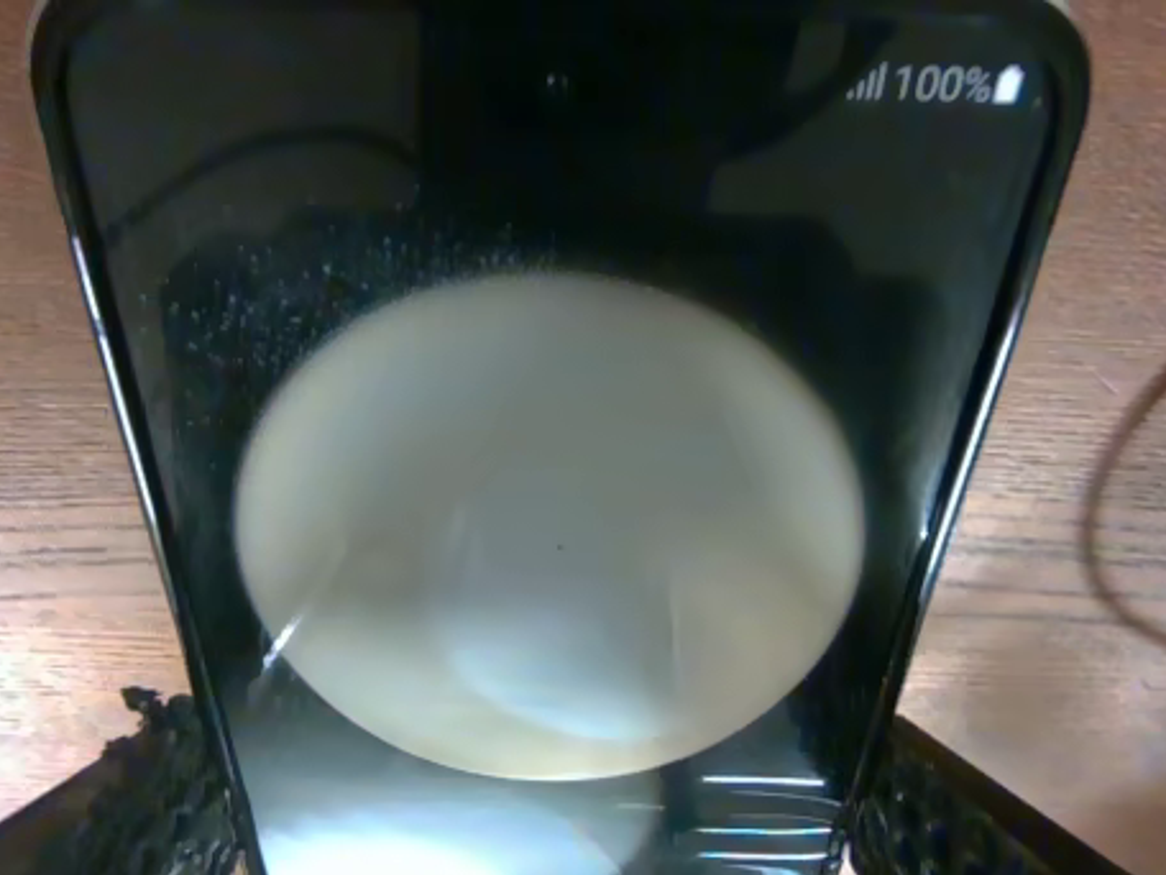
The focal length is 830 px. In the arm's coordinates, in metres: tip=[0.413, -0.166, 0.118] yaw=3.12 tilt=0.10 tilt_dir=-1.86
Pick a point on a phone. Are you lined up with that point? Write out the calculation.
Phone: pixel (788, 162)
Going straight down, the gripper lands at: (550, 756)
Gap right in the picture ≈ 0.016 m
Gap up in the picture ≈ 0.064 m
Picture right, in the arm's axes = (cos(yaw), sin(yaw)) = (cos(3.12), sin(3.12)) = (-1.000, 0.022)
Picture up, in the arm's axes = (-sin(yaw), cos(yaw)) = (-0.022, -1.000)
Move = gap right · picture right + gap up · picture up = 0.016 · (-1.000, 0.022) + 0.064 · (-0.022, -1.000) = (-0.017, -0.064) m
Target = tip + move = (0.413, -0.166) + (-0.017, -0.064) = (0.396, -0.230) m
Distance to move = √((-0.017)² + (-0.064)²) = 0.066 m
Lined up (within 0.02 m)? 0.066 ≥ 0.02, so no
